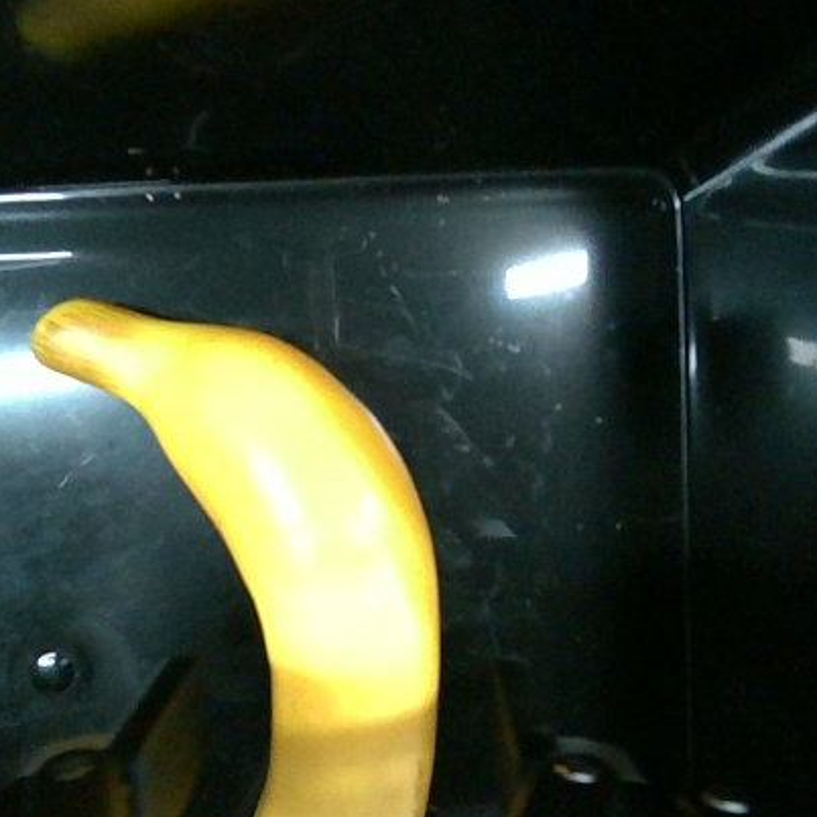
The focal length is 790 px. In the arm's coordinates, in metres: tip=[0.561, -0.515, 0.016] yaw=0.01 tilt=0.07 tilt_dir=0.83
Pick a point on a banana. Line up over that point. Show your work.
Banana: pixel (328, 622)
Where the gripper would land: (345, 723)
Gap right in the image ≈ -0.002 m
Gap up in the image ≈ 0.030 m
Image right, in the arm's axes = (cos(yaw), sin(yaw)) = (cos(0.01), sin(0.01)) = (1.000, 0.010)
Image up, in the arm's axes = (-sin(yaw), cos(yaw)) = (-0.010, 1.000)
Move = gap right × image right + gap up × image up = -0.002 × (1.000, 0.010) + 0.030 × (-0.010, 1.000) = (-0.002, 0.030) m
Target = tip + move = (0.561, -0.515) + (-0.002, 0.030) = (0.559, -0.485) m
Distance to move = √((-0.002)² + 0.030²) = 0.030 m
Lined up to begin with (within 0.02 m)? 0.030 ≥ 0.02, so no
